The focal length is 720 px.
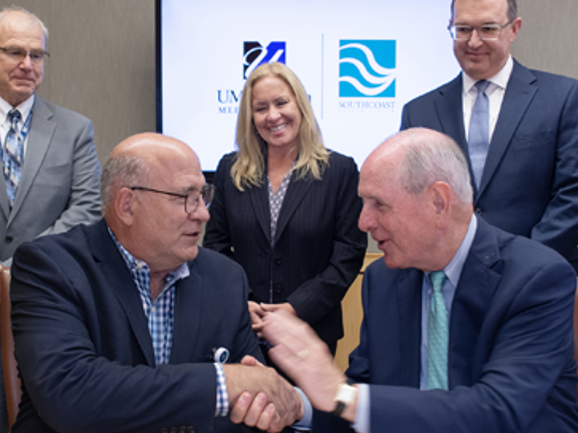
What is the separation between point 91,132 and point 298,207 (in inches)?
35.8

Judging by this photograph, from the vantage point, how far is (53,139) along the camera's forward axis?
2.70 m

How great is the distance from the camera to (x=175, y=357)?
1667 millimetres

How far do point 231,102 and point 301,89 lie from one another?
1239mm

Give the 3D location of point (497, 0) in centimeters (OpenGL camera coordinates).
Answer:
(70, 72, -239)

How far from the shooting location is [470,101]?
2.54m

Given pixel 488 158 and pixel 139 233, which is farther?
pixel 488 158

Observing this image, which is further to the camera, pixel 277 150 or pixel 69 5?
pixel 69 5

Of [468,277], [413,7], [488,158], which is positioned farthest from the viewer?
[413,7]

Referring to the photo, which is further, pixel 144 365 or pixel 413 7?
pixel 413 7

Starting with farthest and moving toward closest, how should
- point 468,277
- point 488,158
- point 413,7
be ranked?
point 413,7
point 488,158
point 468,277

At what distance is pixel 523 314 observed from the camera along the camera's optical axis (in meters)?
1.48

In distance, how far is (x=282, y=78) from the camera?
106 inches

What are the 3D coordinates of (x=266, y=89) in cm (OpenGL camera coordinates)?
(-8, 47, -266)

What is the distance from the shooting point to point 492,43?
242 cm

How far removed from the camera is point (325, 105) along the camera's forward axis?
386cm

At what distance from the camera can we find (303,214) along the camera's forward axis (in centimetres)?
260

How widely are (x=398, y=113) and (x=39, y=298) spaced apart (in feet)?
8.73

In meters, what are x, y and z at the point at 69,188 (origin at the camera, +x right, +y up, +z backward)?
(-0.83, 0.11, -2.72)

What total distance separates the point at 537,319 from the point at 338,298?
1169 mm

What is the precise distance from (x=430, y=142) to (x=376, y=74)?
2335mm

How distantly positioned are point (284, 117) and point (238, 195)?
0.34 meters

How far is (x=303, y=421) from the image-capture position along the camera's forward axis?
5.26 ft
